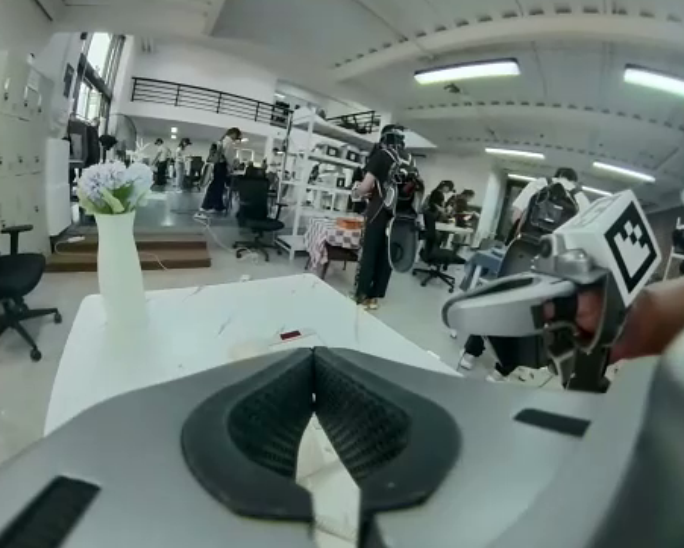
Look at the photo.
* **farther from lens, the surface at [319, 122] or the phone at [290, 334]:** The surface at [319, 122]
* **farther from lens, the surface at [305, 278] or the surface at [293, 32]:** The surface at [293, 32]
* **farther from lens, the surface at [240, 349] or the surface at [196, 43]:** The surface at [196, 43]
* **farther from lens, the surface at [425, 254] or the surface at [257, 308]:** The surface at [425, 254]
